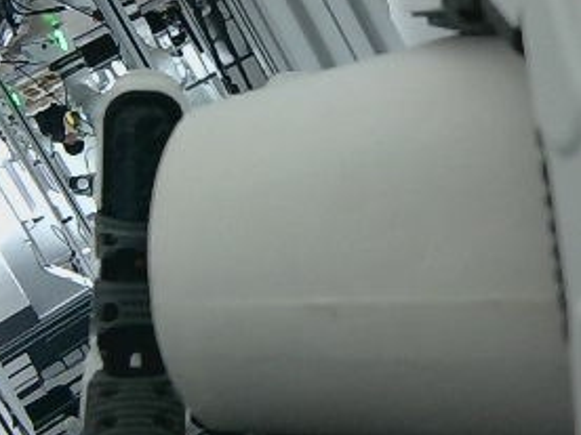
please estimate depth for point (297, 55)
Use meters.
~0.506 m
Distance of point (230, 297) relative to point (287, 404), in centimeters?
~1.5 cm
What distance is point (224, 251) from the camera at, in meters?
~0.122 m
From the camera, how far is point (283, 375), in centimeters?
~11.8 cm
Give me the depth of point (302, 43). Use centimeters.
~50.8 cm
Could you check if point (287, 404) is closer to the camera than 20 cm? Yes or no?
Yes
